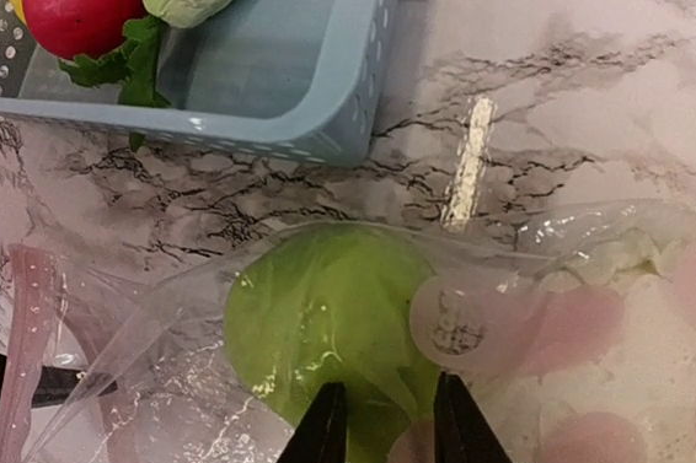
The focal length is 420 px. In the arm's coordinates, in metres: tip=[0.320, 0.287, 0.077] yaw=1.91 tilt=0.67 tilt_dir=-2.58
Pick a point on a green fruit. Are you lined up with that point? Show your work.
Green fruit: at (317, 312)
Where the gripper would land if lowered straight down: (390, 395)
Offset right in the image ≈ -0.017 m
Offset up in the image ≈ 0.020 m
Image right, in the arm's axes = (cos(yaw), sin(yaw)) = (cos(1.91), sin(1.91)) = (-0.333, 0.943)
Image up, in the arm's axes = (-sin(yaw), cos(yaw)) = (-0.943, -0.333)
Move = offset right · image right + offset up · image up = -0.017 · (-0.333, 0.943) + 0.020 · (-0.943, -0.333) = (-0.013, -0.023) m
Goal = tip + move = (0.320, 0.287) + (-0.013, -0.023) = (0.307, 0.264) m
Length of the move = √((-0.013)² + (-0.023)²) = 0.026 m
Lined up (within 0.02 m)? 0.026 ≥ 0.02, so no
